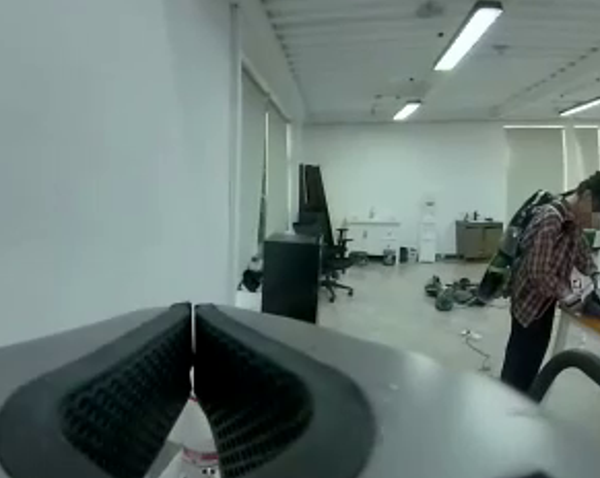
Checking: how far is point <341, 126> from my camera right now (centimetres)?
That's 538.3 centimetres.

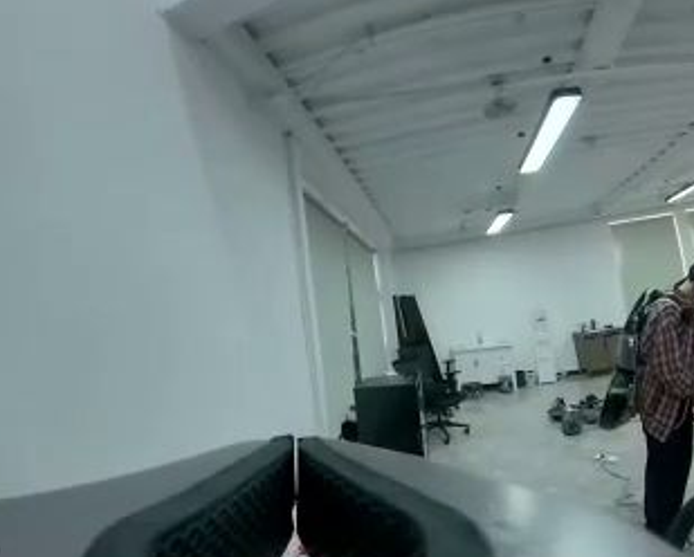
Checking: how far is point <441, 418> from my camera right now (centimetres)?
That's 391.4 centimetres.

